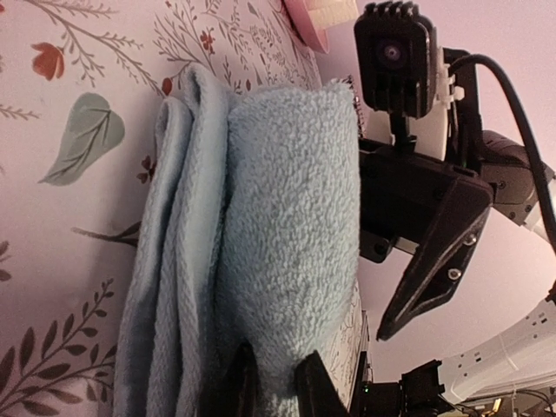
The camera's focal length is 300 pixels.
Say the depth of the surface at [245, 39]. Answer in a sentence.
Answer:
The surface at [245, 39] sits 18.7 cm from the camera.
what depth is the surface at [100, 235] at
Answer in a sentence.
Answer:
The camera is separated from the surface at [100, 235] by 7.1 cm.
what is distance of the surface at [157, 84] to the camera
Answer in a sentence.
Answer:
The picture puts the surface at [157, 84] at a depth of 10.1 cm.
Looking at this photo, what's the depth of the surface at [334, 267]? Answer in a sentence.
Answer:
From the viewpoint of this photo, the surface at [334, 267] is 8.3 cm away.
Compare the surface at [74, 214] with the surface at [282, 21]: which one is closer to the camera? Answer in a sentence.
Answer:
In the comparison between the surface at [74, 214] and the surface at [282, 21], the closer to the camera is the surface at [74, 214].
